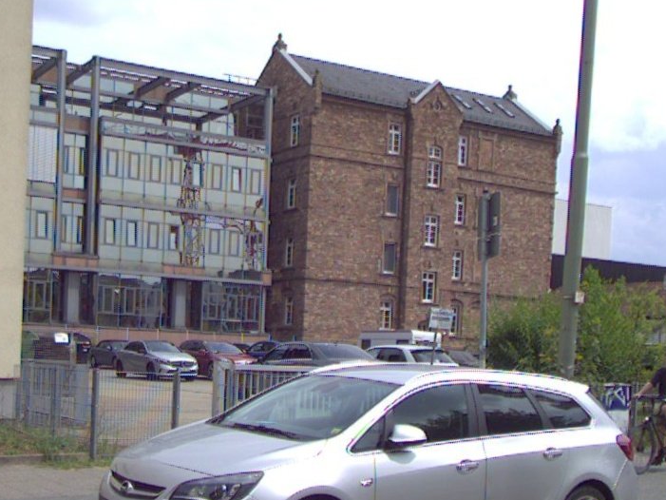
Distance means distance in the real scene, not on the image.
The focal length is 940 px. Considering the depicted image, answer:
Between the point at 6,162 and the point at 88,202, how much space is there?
1601 inches

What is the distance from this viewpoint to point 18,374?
12942 millimetres

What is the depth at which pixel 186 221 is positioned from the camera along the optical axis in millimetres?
56746

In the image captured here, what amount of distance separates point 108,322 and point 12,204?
4075 cm

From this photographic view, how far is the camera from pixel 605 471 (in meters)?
7.76

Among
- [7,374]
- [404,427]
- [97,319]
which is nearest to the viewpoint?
[404,427]

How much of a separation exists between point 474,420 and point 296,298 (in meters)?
55.1

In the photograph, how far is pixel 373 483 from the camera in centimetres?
622

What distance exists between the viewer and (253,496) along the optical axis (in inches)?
223

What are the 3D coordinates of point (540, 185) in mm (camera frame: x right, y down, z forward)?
(14953, -4323, 75689)

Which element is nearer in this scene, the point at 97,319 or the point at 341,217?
the point at 97,319

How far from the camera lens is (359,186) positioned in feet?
214

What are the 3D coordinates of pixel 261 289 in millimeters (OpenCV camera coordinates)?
(-4923, 2552, 65525)

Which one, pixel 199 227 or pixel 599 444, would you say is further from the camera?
pixel 199 227

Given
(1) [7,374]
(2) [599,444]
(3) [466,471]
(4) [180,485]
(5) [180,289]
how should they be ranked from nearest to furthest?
(4) [180,485]
(3) [466,471]
(2) [599,444]
(1) [7,374]
(5) [180,289]

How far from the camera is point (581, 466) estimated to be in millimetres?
7621

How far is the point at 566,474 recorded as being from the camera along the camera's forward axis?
24.4ft

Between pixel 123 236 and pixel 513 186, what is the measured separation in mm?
32185

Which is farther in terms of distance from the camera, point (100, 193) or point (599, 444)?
point (100, 193)

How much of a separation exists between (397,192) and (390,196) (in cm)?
44

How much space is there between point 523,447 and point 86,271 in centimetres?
4840

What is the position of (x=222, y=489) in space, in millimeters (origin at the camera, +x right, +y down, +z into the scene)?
(-661, 1408, 5664)

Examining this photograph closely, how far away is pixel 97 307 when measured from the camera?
174 feet
